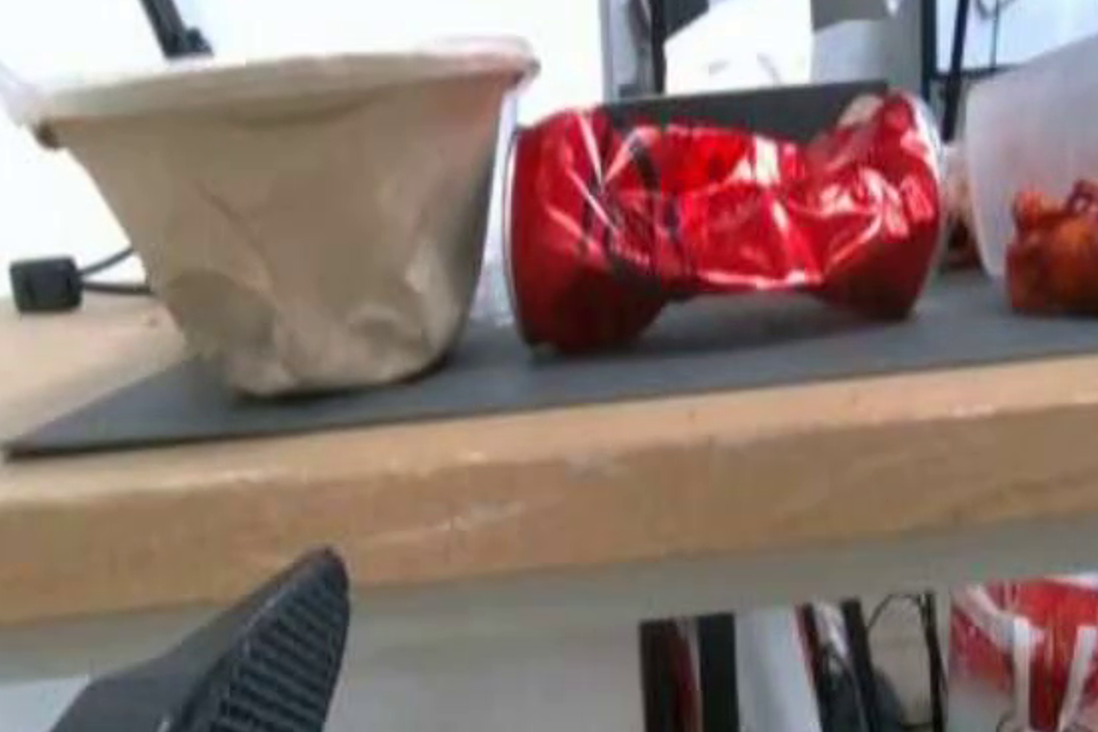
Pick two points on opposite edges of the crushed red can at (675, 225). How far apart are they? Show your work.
Actual span ≈ 13.0 cm
Edges: (507, 233), (940, 213)
Span in pixels = sqrt((940 - 507)^2 + (233 - 213)^2) = 433 px
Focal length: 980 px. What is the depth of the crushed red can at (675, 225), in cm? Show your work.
Depth = focal length * actual span / span in pixels = 980 * 13.0 / 433 = 29.4 cm
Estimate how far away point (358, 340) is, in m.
0.273
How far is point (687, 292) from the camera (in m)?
0.285
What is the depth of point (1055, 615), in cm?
140.9
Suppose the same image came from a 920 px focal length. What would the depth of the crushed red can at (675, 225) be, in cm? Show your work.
Depth = focal length * actual span / span in pixels = 920 * 13.0 / 433 = 27.6 cm
